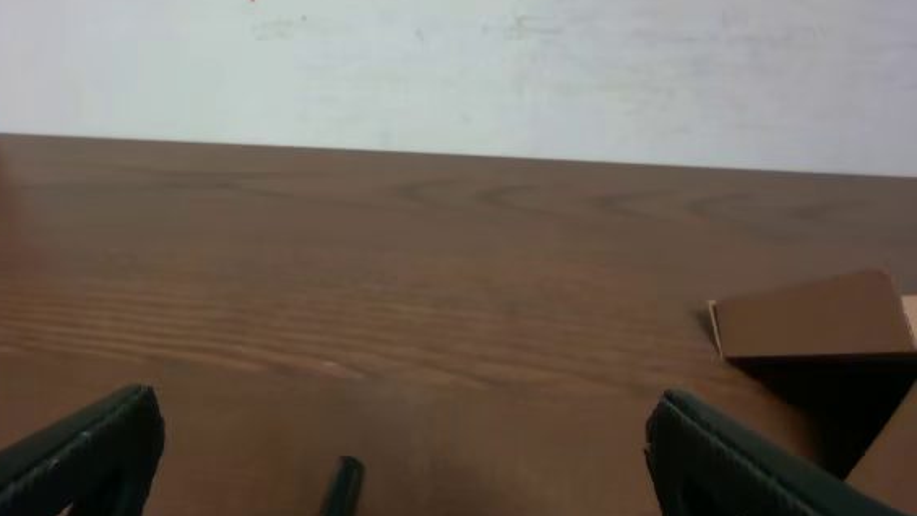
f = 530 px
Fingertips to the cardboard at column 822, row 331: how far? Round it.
27 cm
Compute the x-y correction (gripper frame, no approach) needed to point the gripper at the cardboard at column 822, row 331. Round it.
right: 21 cm / down: 9 cm
